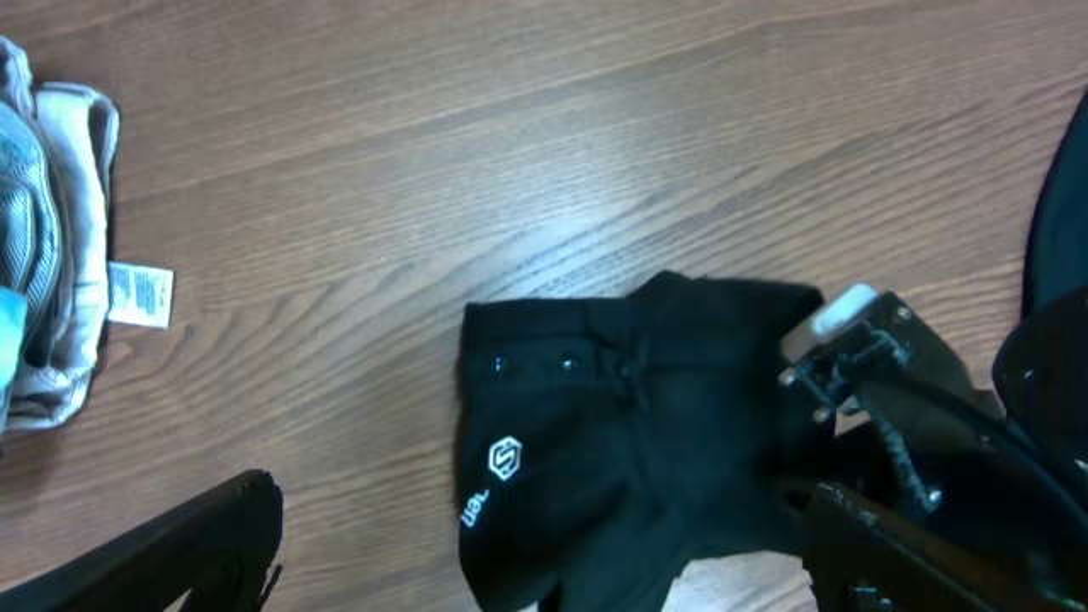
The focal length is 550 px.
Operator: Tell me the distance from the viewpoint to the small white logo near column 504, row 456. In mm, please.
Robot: 311 millimetres
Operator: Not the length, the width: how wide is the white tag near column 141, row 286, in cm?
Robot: 3.7 centimetres
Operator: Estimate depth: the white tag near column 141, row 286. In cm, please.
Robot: 35.0 centimetres
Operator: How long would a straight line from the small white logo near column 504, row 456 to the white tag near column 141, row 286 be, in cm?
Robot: 25.7 centimetres
